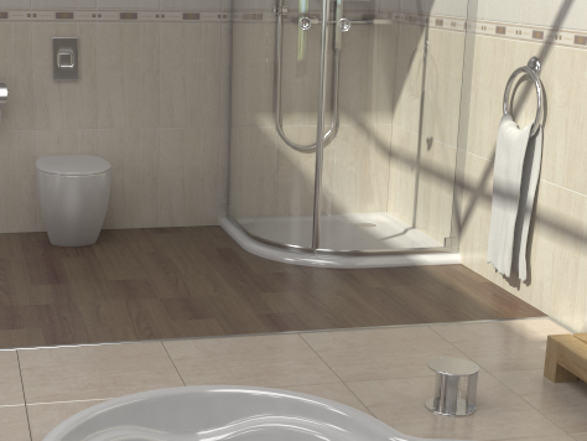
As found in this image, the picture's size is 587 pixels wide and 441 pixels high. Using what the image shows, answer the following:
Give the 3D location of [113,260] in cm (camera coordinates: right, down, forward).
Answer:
(-80, 18, 483)

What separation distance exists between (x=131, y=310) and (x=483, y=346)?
1307mm

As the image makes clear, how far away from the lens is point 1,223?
5247 millimetres

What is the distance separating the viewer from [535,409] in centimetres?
335

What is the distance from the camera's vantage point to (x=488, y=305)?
4382 mm

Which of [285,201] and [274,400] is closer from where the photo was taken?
[274,400]

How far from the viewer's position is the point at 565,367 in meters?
3.50

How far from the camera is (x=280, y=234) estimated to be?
495cm

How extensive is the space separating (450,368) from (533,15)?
1675mm

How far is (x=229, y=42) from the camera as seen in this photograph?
538 cm

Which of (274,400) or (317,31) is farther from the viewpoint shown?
(317,31)

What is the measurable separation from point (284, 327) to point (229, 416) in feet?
2.31

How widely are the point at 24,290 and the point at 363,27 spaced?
1774 mm

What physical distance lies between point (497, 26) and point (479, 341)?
4.59ft

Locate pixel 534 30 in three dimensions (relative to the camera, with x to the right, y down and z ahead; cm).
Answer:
(92, -73, 433)

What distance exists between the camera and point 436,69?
4.79m

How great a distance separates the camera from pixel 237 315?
4.13 m

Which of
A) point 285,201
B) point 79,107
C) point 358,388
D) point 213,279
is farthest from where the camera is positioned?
point 79,107

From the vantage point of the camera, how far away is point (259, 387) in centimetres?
337

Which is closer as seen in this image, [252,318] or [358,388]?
[358,388]

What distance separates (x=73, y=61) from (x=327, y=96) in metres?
1.28

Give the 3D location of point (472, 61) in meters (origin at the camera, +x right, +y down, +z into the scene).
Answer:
(0.76, -0.68, 4.83)

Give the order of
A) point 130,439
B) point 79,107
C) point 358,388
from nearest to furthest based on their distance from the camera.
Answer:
point 130,439
point 358,388
point 79,107
